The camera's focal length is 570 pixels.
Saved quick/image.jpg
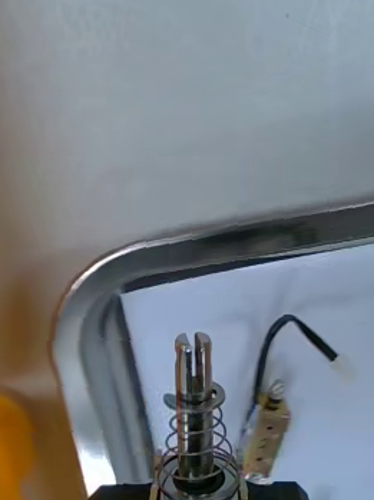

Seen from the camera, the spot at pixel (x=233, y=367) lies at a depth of 22.8 cm.
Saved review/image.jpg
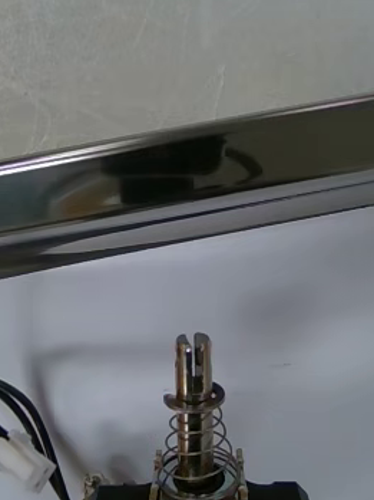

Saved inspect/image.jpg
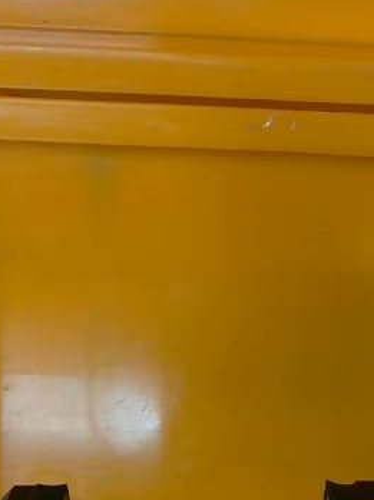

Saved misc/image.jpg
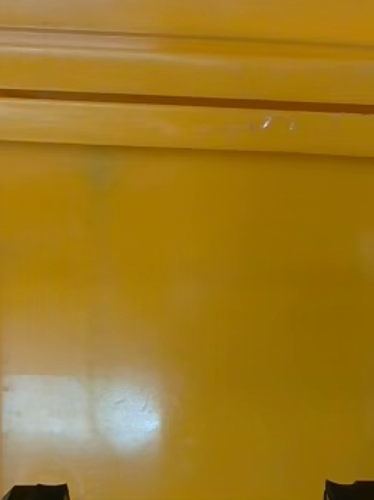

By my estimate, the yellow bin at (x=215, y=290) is 29.1 cm from the camera.
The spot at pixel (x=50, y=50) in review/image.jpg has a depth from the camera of 11.5 cm.
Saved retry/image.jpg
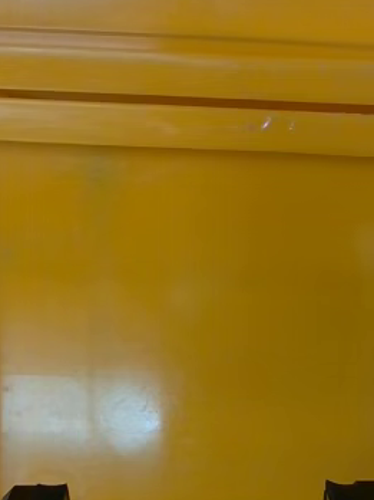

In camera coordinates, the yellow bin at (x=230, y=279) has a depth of 28.9 cm.
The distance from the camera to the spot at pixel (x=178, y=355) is 30.4 cm.
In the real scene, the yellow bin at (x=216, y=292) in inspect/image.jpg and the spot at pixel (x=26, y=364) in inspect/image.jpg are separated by 11.0 cm, point to point.
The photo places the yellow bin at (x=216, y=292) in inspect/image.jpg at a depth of 29.1 cm.
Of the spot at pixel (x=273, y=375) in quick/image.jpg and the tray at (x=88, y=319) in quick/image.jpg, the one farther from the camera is the spot at pixel (x=273, y=375) in quick/image.jpg.
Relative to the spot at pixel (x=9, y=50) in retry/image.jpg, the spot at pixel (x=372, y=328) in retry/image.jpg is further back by 10.8 cm.
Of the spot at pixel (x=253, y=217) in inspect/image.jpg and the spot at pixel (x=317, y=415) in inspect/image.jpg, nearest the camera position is the spot at pixel (x=253, y=217) in inspect/image.jpg.
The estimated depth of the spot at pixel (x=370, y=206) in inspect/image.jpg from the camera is 27.5 cm.
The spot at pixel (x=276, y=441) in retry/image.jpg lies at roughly 32.5 cm from the camera.
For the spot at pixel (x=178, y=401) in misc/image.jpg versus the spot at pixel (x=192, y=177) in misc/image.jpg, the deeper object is the spot at pixel (x=178, y=401) in misc/image.jpg.
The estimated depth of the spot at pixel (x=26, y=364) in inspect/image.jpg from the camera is 30.6 cm.
